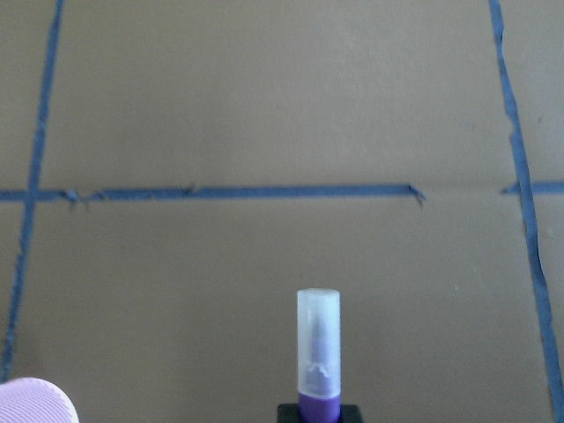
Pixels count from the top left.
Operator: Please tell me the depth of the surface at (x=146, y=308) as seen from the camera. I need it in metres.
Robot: 0.309 m
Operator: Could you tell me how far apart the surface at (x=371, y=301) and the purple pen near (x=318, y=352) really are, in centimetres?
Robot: 18.0 cm
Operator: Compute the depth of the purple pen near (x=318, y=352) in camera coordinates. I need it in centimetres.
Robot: 13.5 cm
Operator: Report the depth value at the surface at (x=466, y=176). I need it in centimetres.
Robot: 32.8 cm
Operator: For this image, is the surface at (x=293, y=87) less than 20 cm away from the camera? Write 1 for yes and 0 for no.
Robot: 0
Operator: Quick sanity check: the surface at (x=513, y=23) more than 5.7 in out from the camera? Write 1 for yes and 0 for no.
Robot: 1
